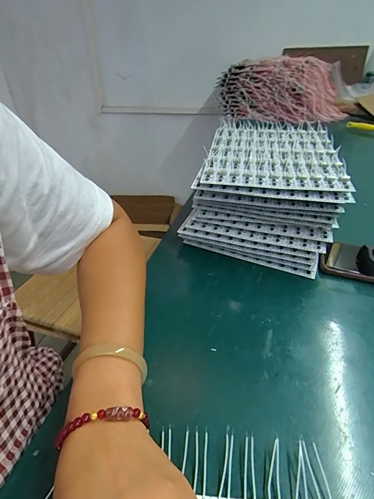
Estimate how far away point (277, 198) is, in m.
0.46
